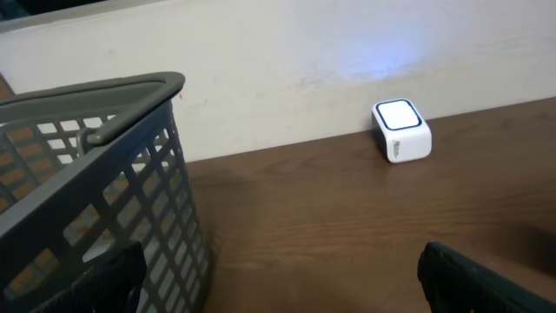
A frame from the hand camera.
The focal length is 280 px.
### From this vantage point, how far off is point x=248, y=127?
0.677 meters, roughly.

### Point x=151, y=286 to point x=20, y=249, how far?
Around 0.132 meters.

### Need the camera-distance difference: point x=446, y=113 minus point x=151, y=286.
by 0.438 meters

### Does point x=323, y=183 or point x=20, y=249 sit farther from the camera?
That's point x=323, y=183.

